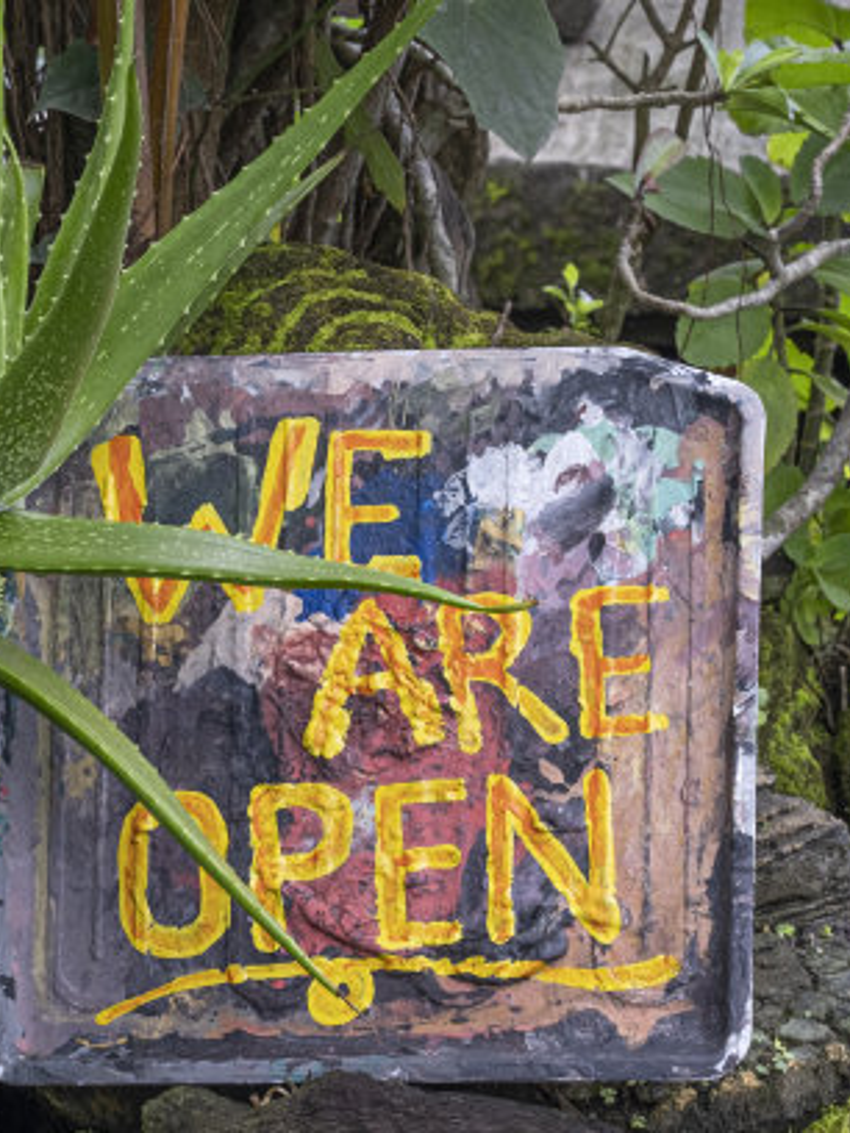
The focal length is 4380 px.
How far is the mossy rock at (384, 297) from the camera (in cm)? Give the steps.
Edge pixels: (177, 340), (594, 340)
True size: about 25.6 cm
Apparent size = 594 - 177 = 417 px
Distance from the camera = focal length * true size / apparent size = 4380 * 25.6 / 417 = 268.9 cm
